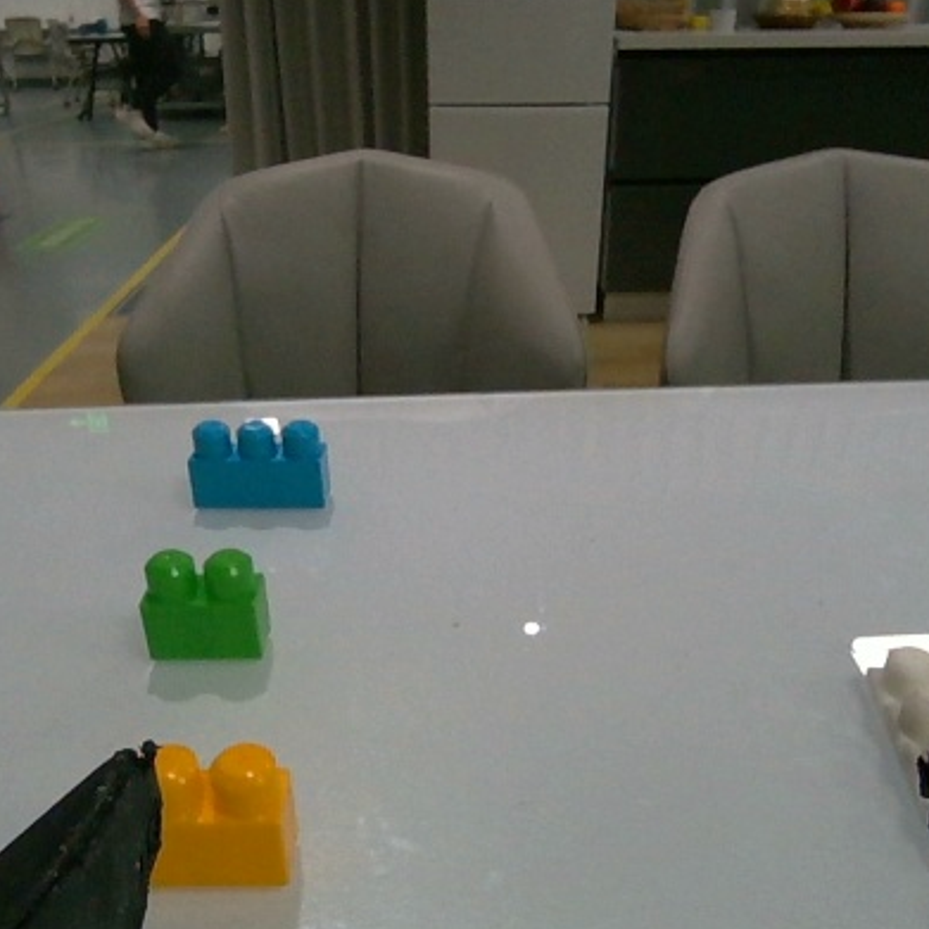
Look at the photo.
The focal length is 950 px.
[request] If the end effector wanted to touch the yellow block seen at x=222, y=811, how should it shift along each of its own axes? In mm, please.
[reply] 92 mm left; 216 mm down; 195 mm forward.
